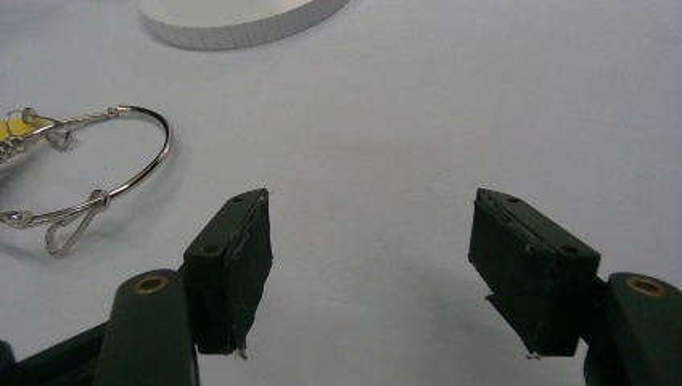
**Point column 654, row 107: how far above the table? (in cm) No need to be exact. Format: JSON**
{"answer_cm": 0}

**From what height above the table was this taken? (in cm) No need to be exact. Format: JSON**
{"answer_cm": 13}

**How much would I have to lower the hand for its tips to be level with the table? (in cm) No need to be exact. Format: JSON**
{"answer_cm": 3}

